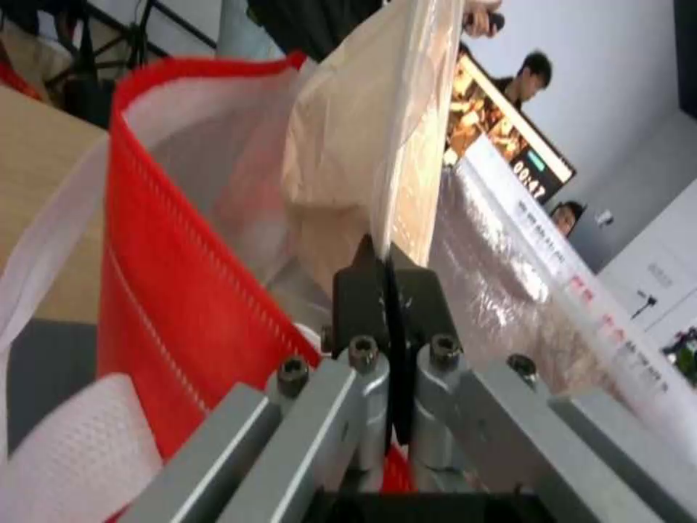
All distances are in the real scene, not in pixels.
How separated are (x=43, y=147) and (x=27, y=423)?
0.264m

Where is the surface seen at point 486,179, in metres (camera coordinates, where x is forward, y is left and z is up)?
(0.354, -0.139, 0.063)

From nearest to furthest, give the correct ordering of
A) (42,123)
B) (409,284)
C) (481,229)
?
(409,284), (481,229), (42,123)

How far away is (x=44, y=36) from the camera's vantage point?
1.445 m

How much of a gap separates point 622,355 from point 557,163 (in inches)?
39.91

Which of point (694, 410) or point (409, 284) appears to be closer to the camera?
point (409, 284)

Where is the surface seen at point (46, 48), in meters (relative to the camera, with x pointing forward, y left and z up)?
(1.434, 1.234, 0.660)

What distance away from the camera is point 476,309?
34.1cm

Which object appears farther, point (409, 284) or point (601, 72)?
point (601, 72)

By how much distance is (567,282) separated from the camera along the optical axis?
0.312 m

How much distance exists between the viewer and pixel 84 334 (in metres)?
0.322

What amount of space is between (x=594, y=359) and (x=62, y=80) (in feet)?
6.412

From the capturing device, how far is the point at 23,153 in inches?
15.09

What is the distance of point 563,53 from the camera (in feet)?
11.025

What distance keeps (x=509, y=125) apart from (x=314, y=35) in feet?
2.440

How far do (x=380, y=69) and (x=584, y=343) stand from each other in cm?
24.9

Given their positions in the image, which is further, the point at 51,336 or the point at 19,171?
the point at 19,171

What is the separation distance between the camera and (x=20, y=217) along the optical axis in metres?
0.343

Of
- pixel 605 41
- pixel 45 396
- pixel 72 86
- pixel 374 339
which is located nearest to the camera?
pixel 374 339

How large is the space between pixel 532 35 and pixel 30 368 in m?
3.836

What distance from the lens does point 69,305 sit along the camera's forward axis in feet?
1.071

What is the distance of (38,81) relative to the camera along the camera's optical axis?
55.42 inches

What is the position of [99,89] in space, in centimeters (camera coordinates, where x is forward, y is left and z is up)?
(154.2, 109.5, 57.3)
